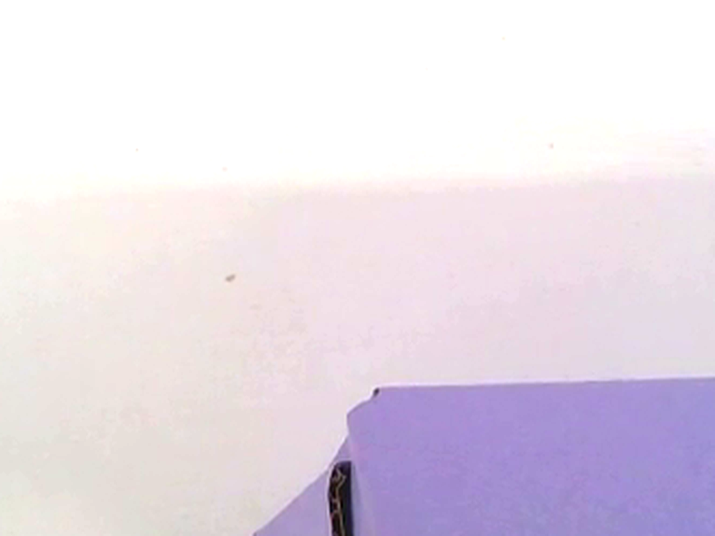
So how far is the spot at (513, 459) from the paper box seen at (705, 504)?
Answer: approximately 2.2cm
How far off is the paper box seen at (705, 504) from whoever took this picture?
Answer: approximately 9.1cm
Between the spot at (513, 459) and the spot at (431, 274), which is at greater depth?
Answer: the spot at (431, 274)
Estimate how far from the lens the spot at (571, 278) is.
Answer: approximately 22.2cm
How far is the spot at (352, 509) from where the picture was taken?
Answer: approximately 9.2cm
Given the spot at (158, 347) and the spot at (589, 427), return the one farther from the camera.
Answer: the spot at (158, 347)
